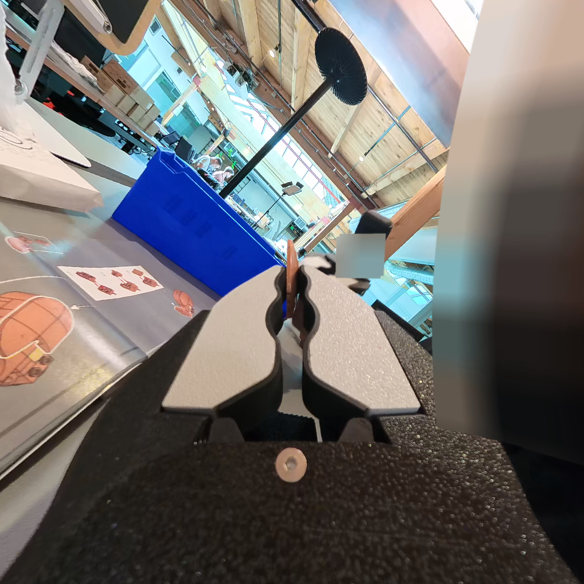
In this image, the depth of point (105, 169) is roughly 0.44 m.
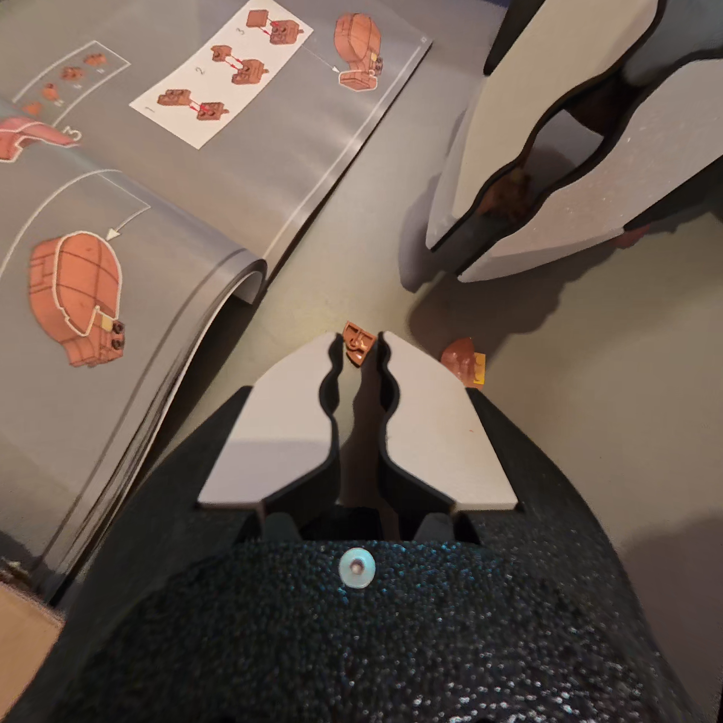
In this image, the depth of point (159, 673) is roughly 0.04 m.
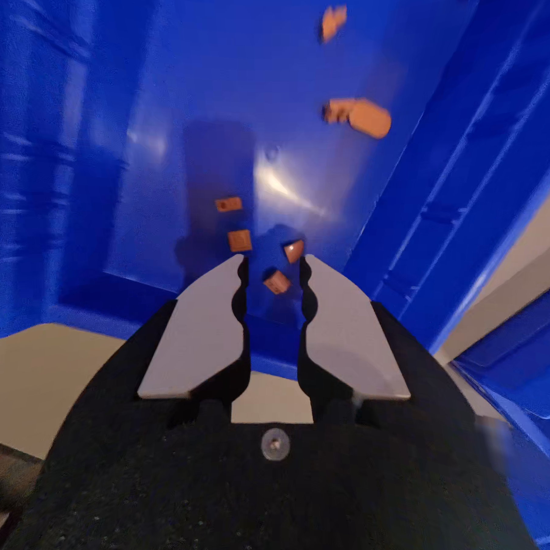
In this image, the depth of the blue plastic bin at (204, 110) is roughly 0.16 m.
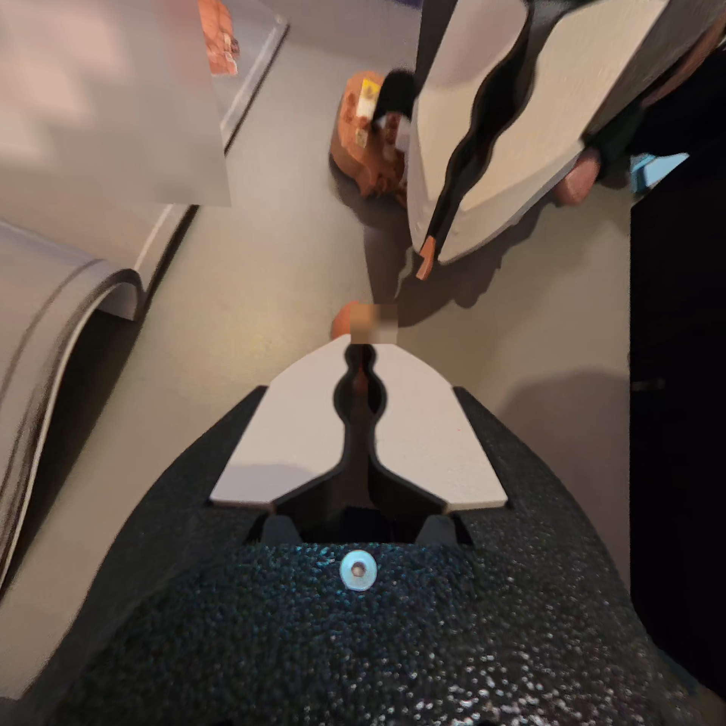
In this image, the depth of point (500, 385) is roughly 0.19 m.
